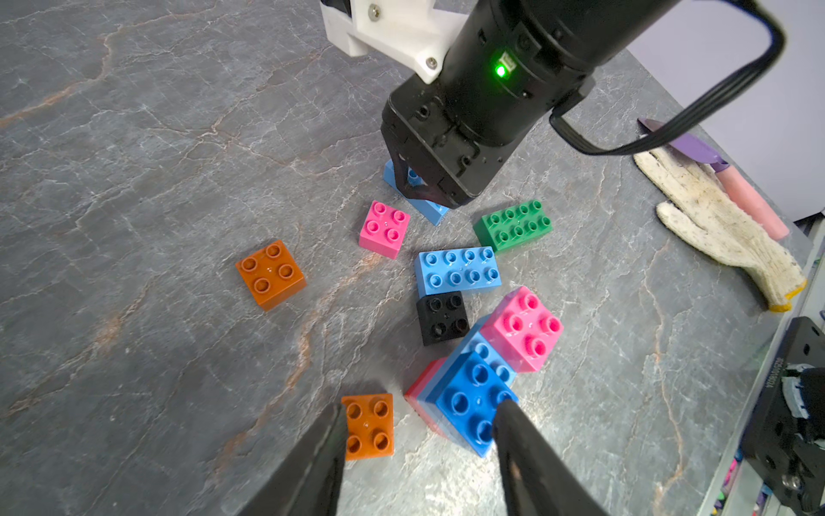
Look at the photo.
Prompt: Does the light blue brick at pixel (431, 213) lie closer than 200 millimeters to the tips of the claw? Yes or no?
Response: Yes

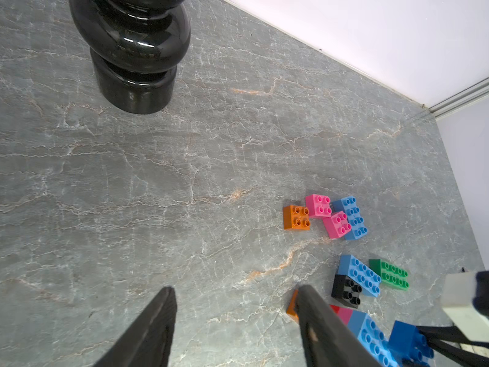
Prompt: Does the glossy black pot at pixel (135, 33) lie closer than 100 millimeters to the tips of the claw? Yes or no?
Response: No

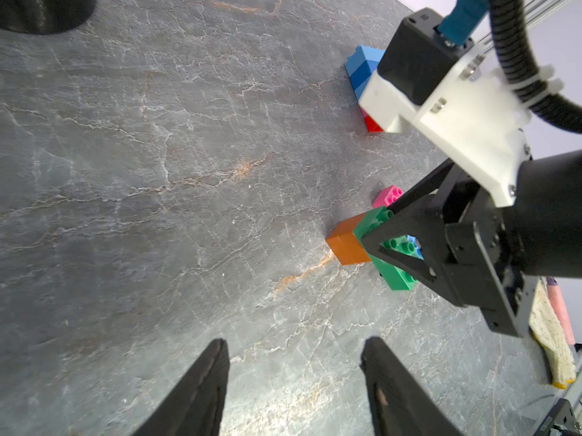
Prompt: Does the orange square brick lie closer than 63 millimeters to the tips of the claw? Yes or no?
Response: No

